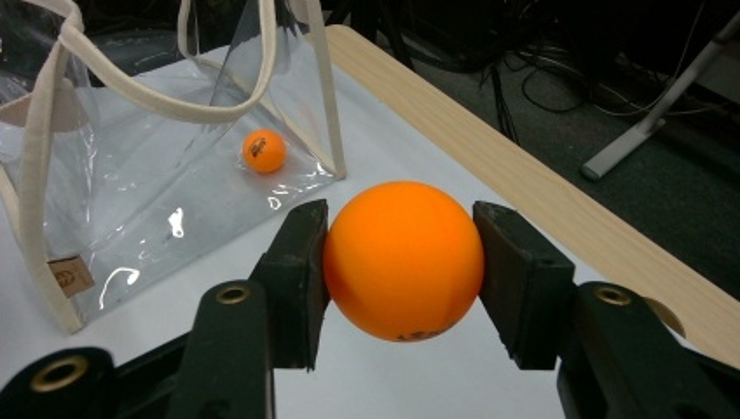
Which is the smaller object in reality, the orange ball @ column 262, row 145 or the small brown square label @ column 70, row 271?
the small brown square label

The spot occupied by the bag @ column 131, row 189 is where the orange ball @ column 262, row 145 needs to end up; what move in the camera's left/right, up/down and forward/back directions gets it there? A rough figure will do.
left by 12 cm / down by 4 cm / forward by 0 cm

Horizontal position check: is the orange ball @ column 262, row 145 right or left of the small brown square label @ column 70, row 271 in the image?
right

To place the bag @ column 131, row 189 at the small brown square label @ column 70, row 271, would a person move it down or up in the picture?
down

